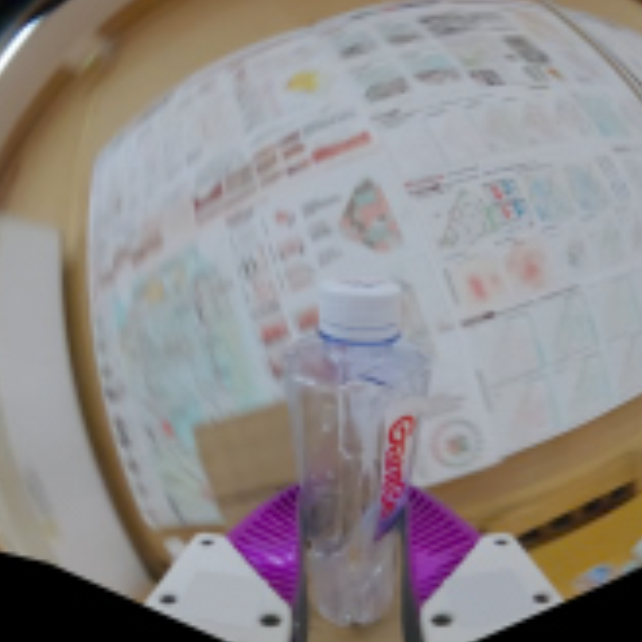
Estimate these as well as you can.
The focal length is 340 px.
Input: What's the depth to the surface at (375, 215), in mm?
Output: 584 mm or so.
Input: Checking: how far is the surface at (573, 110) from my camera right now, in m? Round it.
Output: 0.48 m.
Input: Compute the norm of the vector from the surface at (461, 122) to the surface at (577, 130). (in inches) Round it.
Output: It comes to 11 in.
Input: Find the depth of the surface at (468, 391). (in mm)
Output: The surface at (468, 391) sits about 507 mm away.
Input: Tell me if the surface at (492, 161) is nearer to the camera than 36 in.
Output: yes
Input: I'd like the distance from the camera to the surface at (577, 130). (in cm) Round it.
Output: It's about 47 cm away.
